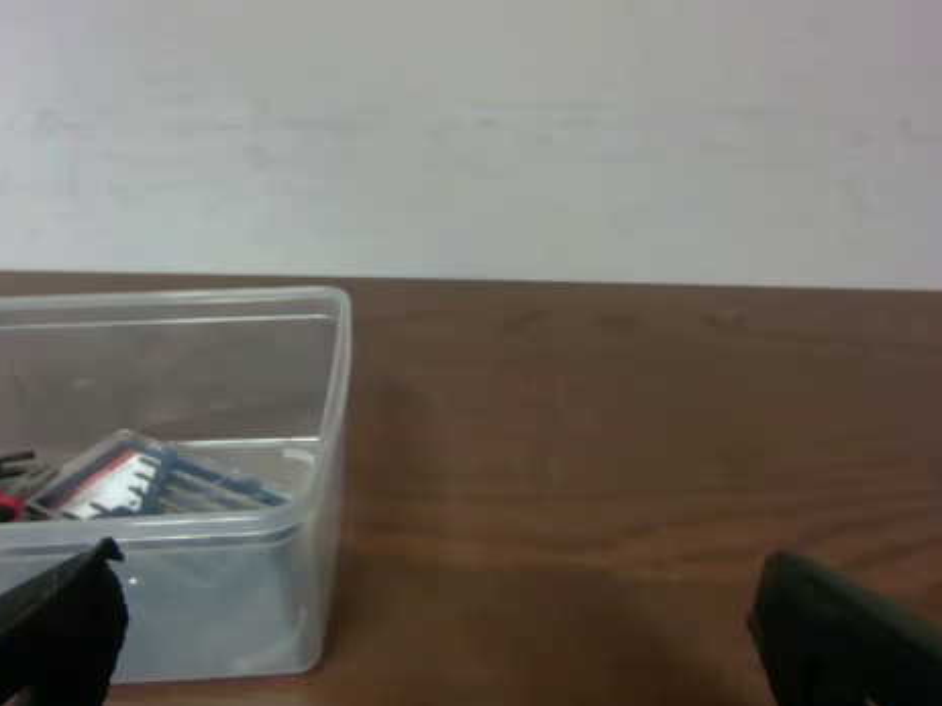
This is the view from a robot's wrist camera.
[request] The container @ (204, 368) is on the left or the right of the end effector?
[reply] Left
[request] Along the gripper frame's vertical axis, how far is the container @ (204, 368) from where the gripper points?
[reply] 9.2 cm down
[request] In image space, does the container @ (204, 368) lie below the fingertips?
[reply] No
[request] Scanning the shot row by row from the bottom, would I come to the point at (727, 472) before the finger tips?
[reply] No
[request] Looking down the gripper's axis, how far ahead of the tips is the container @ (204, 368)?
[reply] 27.9 cm
